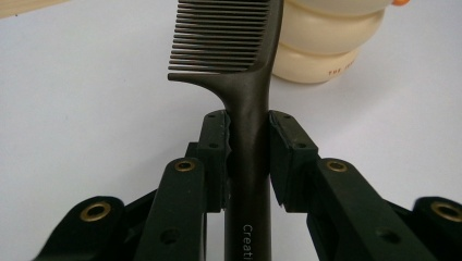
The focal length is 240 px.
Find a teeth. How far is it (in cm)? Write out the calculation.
Position in the image: (220, 25)
Opposite edges: (176, 34), (262, 38)
Apparent size = √((262 − 176)² + (38 − 34)²) = 86 px
True size ≈ 3.6 cm
Depth = focal length × true size / apparent size = 240 × 3.6 / 86 = 10.0 cm
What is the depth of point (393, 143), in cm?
18.8
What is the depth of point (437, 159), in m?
0.185
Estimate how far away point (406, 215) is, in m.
0.063
